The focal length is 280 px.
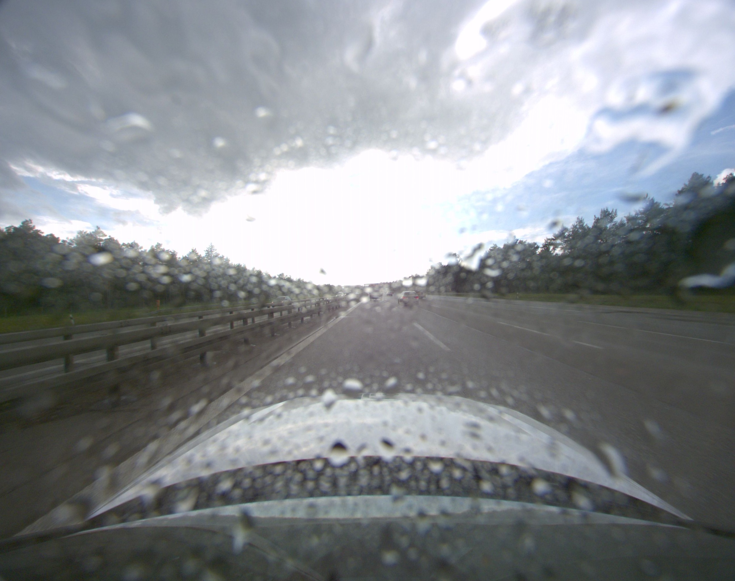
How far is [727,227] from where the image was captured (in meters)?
25.8

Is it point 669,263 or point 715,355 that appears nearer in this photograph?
point 715,355

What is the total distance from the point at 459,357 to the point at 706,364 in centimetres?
459

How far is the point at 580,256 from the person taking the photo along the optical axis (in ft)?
137

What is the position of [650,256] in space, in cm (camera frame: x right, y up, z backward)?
(3194, 374, -3159)

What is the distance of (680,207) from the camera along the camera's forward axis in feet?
91.2

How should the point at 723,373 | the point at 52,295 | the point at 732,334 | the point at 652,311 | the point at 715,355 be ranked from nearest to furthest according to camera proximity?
1. the point at 723,373
2. the point at 715,355
3. the point at 732,334
4. the point at 652,311
5. the point at 52,295

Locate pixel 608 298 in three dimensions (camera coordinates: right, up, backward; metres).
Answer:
(26.01, -0.99, -30.28)

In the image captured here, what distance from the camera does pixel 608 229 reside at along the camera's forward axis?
3908cm

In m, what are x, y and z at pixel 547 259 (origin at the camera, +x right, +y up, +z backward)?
(36.08, 6.04, -56.85)

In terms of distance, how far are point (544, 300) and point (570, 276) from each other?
42.0ft

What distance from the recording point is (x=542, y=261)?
5667 cm

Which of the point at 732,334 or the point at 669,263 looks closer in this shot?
the point at 732,334

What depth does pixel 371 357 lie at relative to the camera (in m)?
6.40

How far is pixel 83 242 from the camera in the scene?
48.5 m

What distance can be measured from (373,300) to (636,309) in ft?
96.3

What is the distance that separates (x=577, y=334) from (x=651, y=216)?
128ft

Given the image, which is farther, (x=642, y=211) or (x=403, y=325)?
(x=642, y=211)

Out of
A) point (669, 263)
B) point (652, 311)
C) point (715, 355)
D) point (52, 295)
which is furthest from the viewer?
point (52, 295)

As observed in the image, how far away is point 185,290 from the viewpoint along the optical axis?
72293 mm

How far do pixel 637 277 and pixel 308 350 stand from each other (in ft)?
138

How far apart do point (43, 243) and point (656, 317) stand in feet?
236

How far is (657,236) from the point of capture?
31.4 meters
